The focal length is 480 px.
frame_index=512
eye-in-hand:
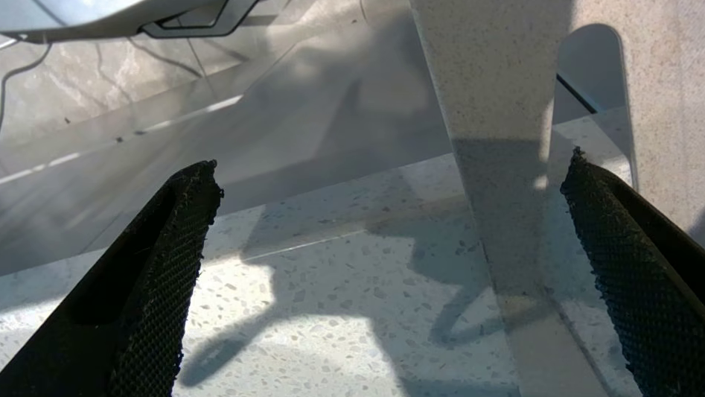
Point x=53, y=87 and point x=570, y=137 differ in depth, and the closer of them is point x=570, y=137.
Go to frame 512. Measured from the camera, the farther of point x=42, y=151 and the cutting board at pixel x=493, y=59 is point x=42, y=151.
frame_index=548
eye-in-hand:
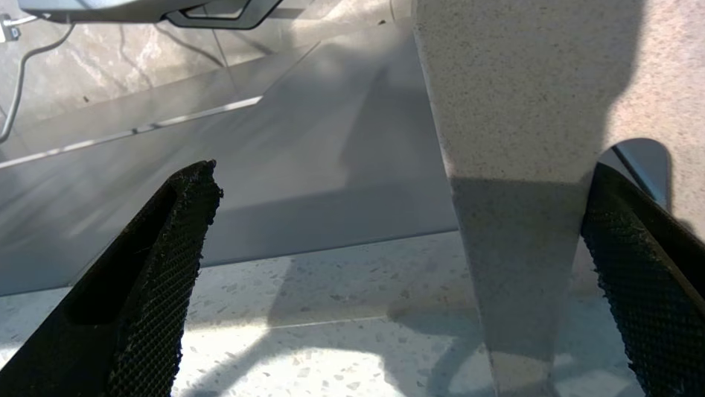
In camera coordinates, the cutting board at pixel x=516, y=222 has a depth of 11 cm.
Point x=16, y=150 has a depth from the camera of 74 cm.
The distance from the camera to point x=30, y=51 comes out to 101 cm.
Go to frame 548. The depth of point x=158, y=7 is 72 cm.
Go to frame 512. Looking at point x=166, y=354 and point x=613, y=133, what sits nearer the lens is point x=166, y=354.
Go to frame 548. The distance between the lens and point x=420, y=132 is 32 cm.
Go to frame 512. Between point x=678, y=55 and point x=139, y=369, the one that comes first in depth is point x=139, y=369.
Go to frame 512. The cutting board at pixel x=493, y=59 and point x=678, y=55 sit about 5 cm from each other.
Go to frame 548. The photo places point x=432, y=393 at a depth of 16 cm.
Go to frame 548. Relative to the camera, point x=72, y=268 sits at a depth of 28 cm.
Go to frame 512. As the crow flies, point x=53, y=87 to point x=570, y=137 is 116 cm.
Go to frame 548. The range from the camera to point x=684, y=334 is 7 cm.
